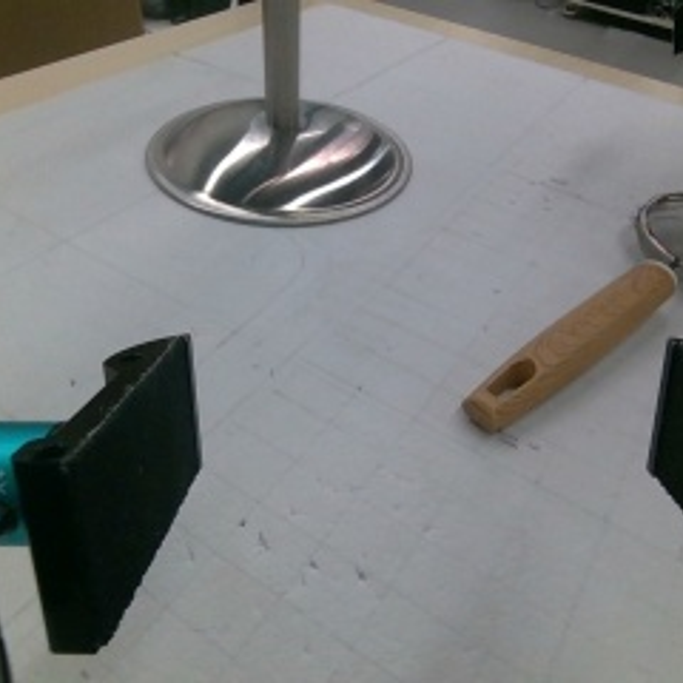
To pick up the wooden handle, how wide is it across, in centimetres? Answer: Around 2.1 cm.
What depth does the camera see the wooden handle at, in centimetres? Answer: Around 24.2 cm.
